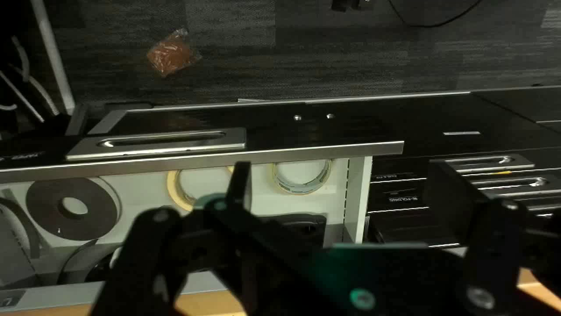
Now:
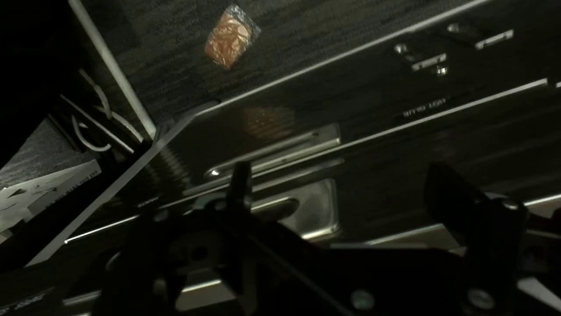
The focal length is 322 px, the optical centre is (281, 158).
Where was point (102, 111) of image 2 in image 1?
[19, 72]
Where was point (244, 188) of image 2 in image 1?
on the gripper
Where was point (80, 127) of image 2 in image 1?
out of view
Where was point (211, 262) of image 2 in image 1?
on the gripper
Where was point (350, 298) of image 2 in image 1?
on the gripper
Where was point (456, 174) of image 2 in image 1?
on the gripper
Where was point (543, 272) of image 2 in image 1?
on the gripper
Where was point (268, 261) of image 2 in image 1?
on the gripper
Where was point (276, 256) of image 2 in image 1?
on the gripper
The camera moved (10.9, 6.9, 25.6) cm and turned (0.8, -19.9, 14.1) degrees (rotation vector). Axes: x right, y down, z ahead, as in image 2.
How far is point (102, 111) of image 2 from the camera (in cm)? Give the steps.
Match in image 1: (19, 72)
Lens distortion: small
Without the rotation = (19, 72) rotated by (-0.8, 19.9, -14.1) degrees = (159, 134)
Disparity in x = 159 - 102 = 57 px
Pixels from centre = 159 - 281 = -122 px
Depth = (focal length * move right - pixels from centre * move ahead) / disparity = (322 * 10.9 - (-122) * 25.6) / 57 = (3509.8 - (-3123.2)) / 57 = 6633 / 57 = 116.4 cm
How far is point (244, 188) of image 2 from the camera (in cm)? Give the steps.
Match in image 1: it moves with the camera, so can't triangulate
Estimated depth ~ 13.2 cm
